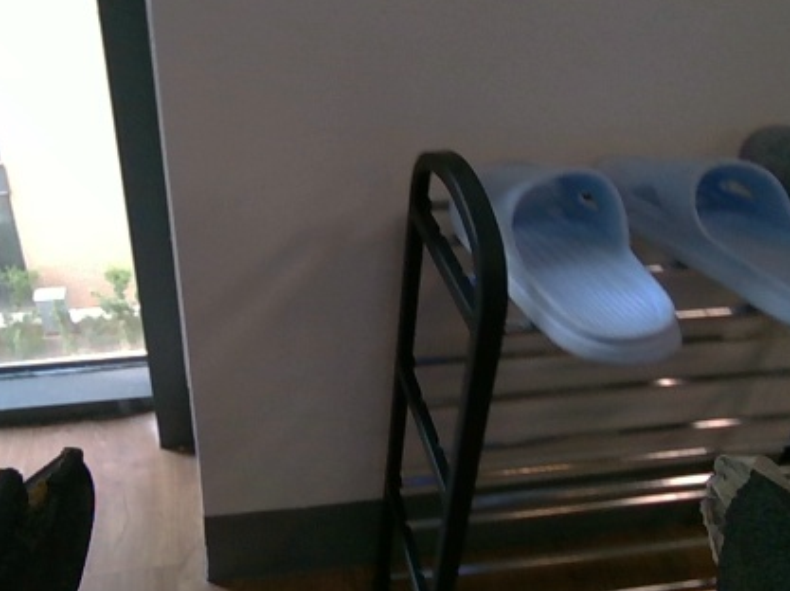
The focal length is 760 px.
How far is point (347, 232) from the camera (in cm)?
61.7
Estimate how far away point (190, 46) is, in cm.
53.0
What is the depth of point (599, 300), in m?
0.45
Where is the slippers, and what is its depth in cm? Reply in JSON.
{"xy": [718, 247], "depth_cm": 50.1}
